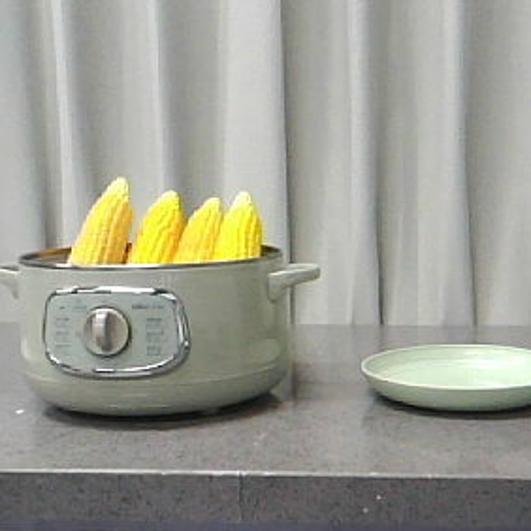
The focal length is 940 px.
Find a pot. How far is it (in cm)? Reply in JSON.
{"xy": [117, 337], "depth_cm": 73.9}
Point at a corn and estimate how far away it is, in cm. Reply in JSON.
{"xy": [100, 243], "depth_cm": 88.0}
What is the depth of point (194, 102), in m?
1.23
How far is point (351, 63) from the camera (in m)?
1.19
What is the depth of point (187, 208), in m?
1.26
